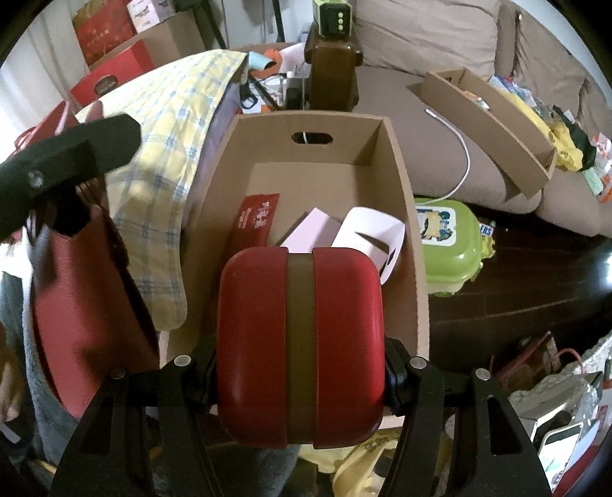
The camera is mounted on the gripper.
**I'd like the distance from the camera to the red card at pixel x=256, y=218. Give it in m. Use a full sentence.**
The distance between the lens and the red card at pixel x=256, y=218 is 0.332 m.

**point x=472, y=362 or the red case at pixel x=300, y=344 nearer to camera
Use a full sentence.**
Of point x=472, y=362 and the red case at pixel x=300, y=344, the camera is closer to the red case at pixel x=300, y=344.

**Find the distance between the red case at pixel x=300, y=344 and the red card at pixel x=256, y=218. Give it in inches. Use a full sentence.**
The red card at pixel x=256, y=218 lies at a distance from the red case at pixel x=300, y=344 of about 11.0 in.

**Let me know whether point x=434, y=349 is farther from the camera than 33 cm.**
yes

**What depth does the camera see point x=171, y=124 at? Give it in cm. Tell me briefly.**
Point x=171, y=124 is at a depth of 19.3 cm.

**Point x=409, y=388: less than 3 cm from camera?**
no

